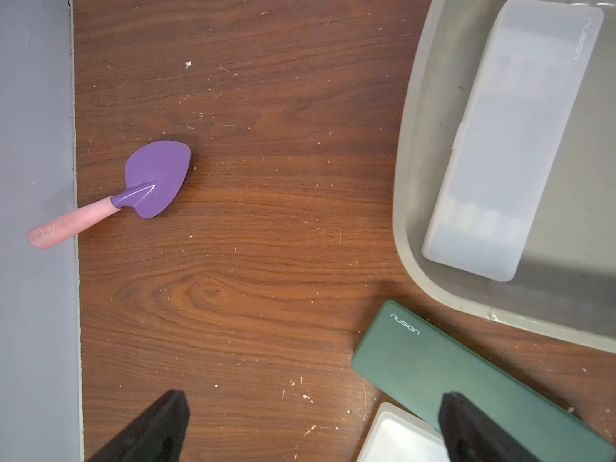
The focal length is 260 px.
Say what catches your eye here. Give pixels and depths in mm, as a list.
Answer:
- dark green case (423, 360): 215 mm
- frosted case (503, 152): 203 mm

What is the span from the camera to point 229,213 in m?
0.286

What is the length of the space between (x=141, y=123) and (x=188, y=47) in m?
0.098

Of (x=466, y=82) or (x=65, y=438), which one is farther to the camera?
(x=65, y=438)

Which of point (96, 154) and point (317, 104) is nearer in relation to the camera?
point (317, 104)

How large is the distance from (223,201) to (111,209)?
0.134 m

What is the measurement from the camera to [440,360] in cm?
21.2

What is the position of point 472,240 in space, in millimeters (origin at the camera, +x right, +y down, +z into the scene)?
(132, 8, 204)

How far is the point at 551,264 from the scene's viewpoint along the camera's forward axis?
211 millimetres

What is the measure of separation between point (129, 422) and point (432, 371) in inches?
14.04

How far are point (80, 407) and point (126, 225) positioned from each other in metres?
0.234

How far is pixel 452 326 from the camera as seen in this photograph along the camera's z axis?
23.4 centimetres

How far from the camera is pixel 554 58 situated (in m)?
0.197

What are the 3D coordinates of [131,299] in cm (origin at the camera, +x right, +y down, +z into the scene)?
(-21.2, 7.8, 31.2)

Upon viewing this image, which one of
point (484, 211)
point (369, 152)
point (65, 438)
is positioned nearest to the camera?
point (484, 211)

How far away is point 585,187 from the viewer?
20.9 cm

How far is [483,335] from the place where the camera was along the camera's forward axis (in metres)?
0.228

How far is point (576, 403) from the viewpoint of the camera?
8.31 inches
